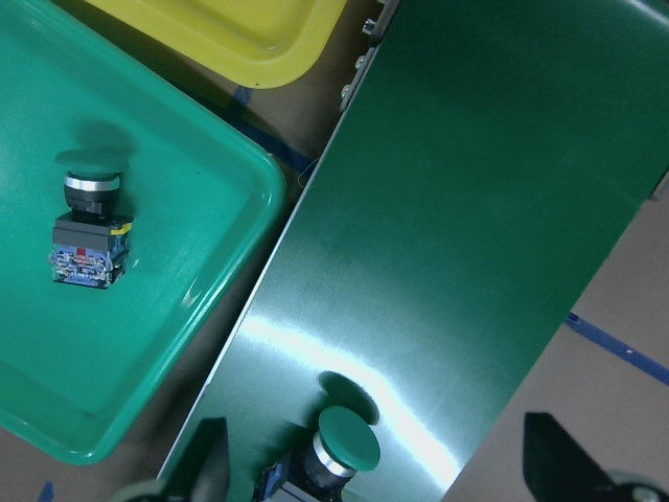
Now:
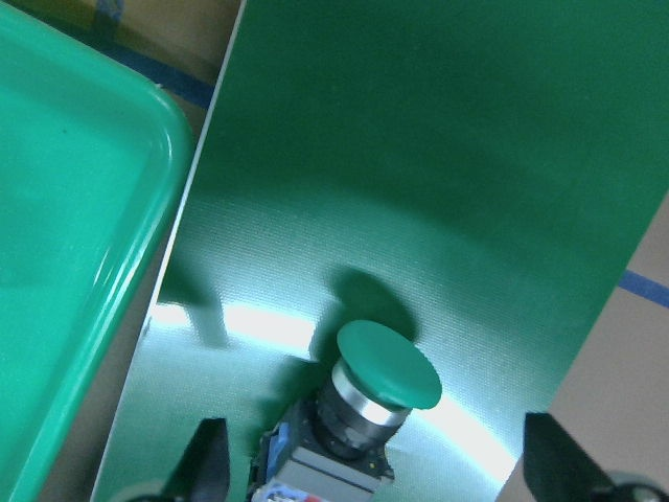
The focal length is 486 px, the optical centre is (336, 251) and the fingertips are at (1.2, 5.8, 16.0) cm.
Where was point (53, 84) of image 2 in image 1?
[197, 142]
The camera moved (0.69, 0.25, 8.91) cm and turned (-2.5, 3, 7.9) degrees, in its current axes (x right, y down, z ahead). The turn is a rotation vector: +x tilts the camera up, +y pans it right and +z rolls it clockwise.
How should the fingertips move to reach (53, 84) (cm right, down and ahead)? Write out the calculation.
Match in image 1: (197, 142)
Lens distortion: small
With the camera's turn undone = (197, 142) rotated by (2.5, -3, -7.9) degrees = (152, 140)
Parallax in x = 152 - 53 = 99 px
Pixels from centre = 152 - 336 = -184 px
Depth = (focal length × move right - pixels from centre × move ahead) / parallax = (486 × 0.69 - (-184) × 8.91) / 99 = (335.34 - (-1639.44)) / 99 = 1974.78 / 99 = 19.9 cm
Right of the camera = (x - centre x) × depth / focal length = (53 - 336) × 19.9 / 486 = -11.6 cm
Down from the camera = (y - centre y) × depth / focal length = (84 - 251) × 19.9 / 486 = -6.8 cm
From the fingertips = (right, down, depth) - fingertips = (-11.6, -6.8, 19.9) - (1.2, 5.8, 16.0) = (-12.8, -12.6, 3.9) cm
Between the fingers? no
